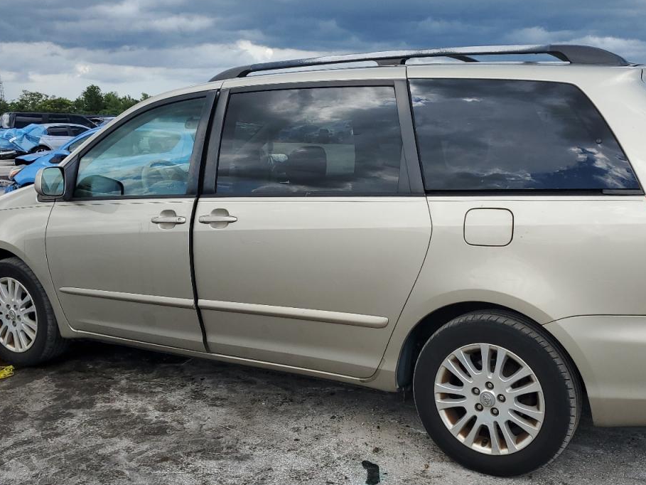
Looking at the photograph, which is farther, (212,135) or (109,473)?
(212,135)

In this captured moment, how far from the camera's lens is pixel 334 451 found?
11.4 ft

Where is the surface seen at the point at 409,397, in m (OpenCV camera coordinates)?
(0.50, 0.89, 4.26)

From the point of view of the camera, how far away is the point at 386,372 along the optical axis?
3439 millimetres

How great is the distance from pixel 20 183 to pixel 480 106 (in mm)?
10392

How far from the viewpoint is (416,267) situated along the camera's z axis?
3.20 metres

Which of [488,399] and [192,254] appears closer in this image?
[488,399]

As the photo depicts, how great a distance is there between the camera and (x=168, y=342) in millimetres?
4167

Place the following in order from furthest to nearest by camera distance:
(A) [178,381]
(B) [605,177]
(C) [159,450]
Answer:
(A) [178,381], (C) [159,450], (B) [605,177]

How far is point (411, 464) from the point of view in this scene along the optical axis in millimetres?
3333

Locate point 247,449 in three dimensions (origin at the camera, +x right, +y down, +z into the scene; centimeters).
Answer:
(-36, 98, 353)

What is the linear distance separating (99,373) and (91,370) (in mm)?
96

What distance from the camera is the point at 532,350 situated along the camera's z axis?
2.95 m

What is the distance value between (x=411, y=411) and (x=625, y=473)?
3.79 feet

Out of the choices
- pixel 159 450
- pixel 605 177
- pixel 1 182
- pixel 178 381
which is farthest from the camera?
pixel 1 182

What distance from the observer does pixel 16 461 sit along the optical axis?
3483 millimetres

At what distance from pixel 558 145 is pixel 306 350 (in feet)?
5.05

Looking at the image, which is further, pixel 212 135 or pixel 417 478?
pixel 212 135

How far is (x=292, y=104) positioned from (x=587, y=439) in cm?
219

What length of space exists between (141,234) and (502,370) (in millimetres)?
2059

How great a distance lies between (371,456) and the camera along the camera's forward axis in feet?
11.2

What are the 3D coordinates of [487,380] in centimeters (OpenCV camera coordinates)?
(69, 58, 309)

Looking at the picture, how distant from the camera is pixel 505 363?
10.1 ft
